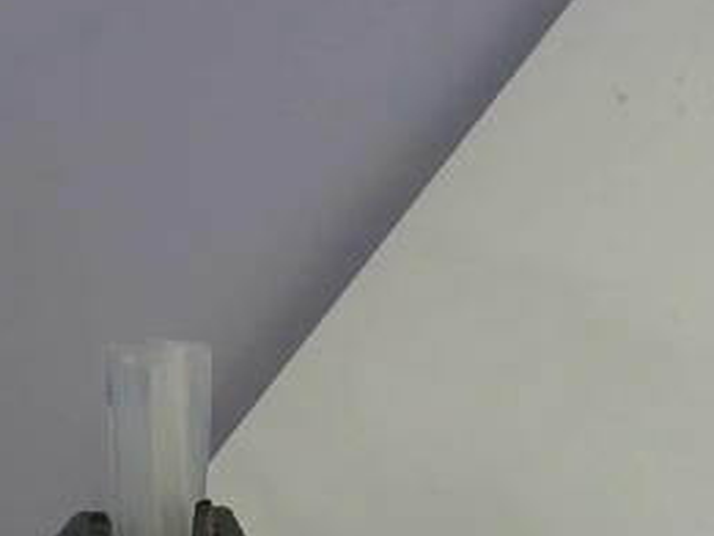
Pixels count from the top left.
Prompt: how far away is the spot at [12, 331] from the camera in this shot
Response: About 69.4cm

Prompt: Please verify whether the lens is less than 100cm from the spot at [325, 17].
Response: Yes

Prompt: the depth at the spot at [514, 237]?
Response: About 63.0cm

